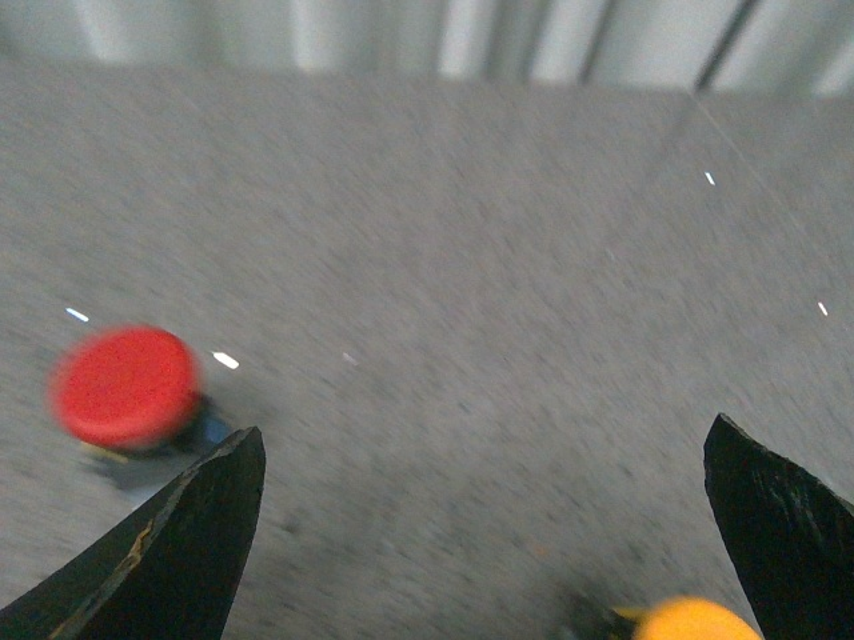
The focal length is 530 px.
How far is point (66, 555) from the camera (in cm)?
18.6
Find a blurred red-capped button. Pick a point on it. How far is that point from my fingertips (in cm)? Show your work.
Where the fingertips would meet: at (473, 440), depth ~ 10.2 cm
Blurred red-capped button: at (124, 387), depth ~ 14.7 cm
Ahead = object depth - fingertip depth = 14.7 - 10.2 = 4.5 cm
Right of the fingertips ~ -9.3 cm
Down from the fingertips ~ -0.5 cm
Straight-line distance = sqrt(ahead**2 + right**2 + down**2) = sqrt(4.5**2 + (-9.3)**2 + (-0.5)**2) = 10.3 cm
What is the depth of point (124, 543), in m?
0.068
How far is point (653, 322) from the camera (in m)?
0.296
